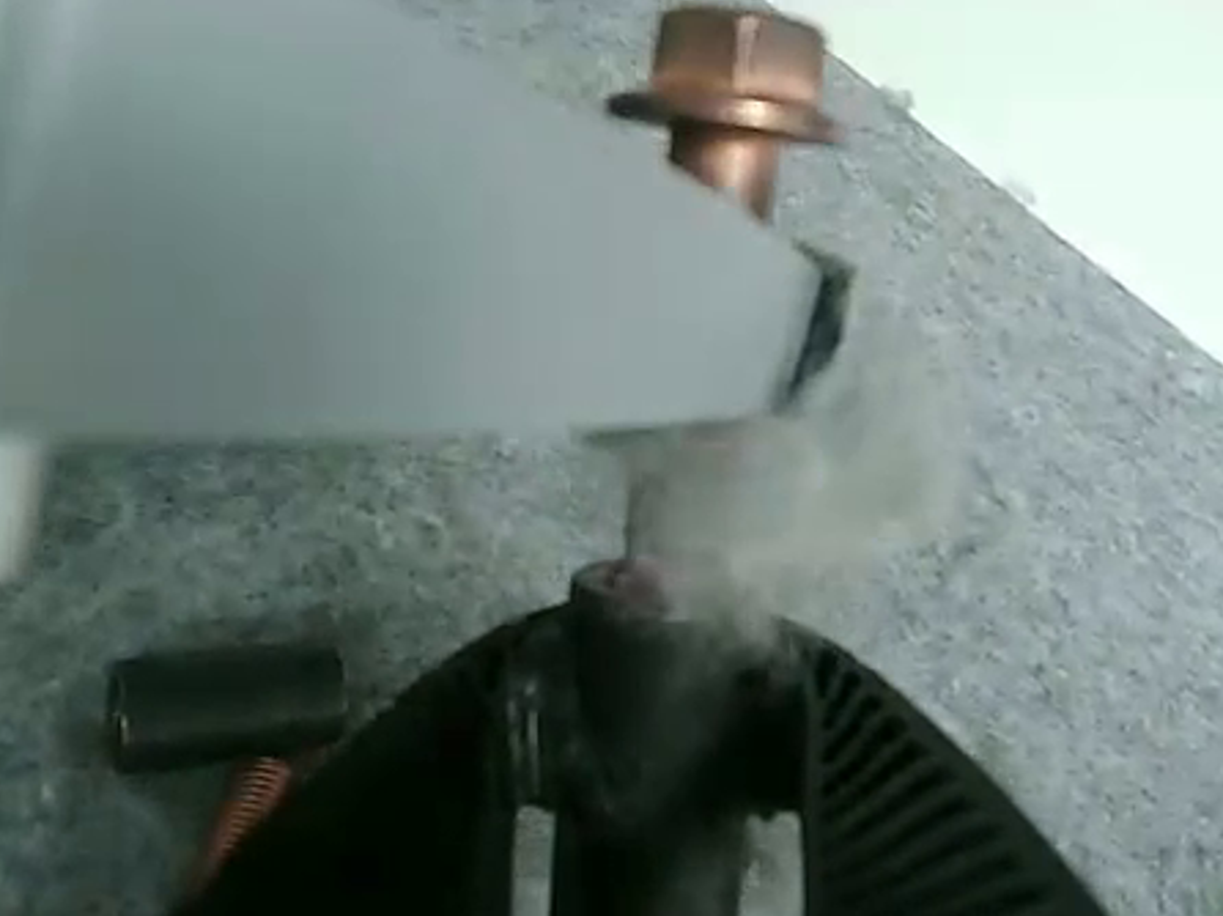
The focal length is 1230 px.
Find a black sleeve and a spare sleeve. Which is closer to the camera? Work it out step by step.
Black sleeve: pixel (640, 848), depth ~ 10.6 cm
Spare sleeve: pixel (223, 708), depth ~ 19.5 cm
Compare the depths: 10.6 < 19.5
Closer: black sleeve
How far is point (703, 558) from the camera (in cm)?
10.6
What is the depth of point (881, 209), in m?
0.433
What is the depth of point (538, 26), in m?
0.418
